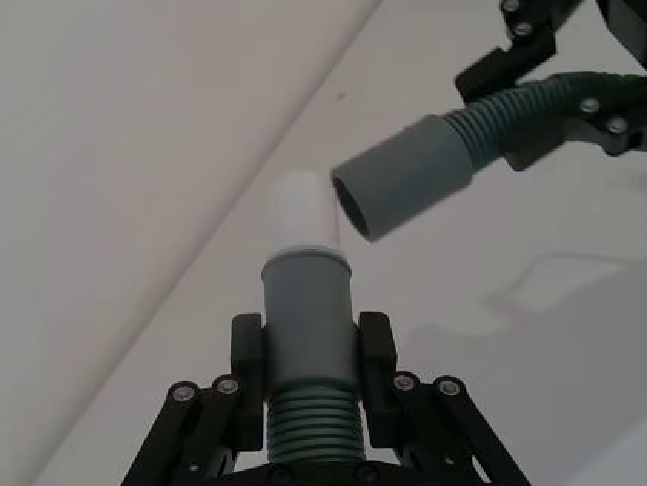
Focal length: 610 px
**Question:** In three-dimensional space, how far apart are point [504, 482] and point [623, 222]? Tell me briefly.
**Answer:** Around 27 centimetres, point to point.

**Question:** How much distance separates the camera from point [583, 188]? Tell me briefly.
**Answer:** 37 centimetres, roughly.

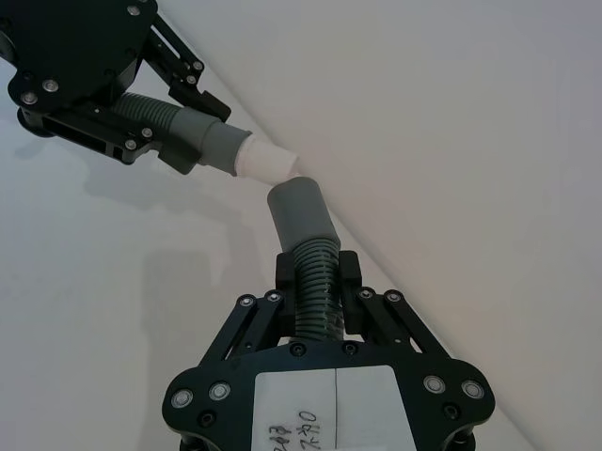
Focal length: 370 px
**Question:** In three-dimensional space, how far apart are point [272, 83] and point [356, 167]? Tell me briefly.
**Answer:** Around 15 centimetres, point to point.

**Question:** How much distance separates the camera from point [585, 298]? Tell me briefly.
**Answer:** 30 centimetres, roughly.

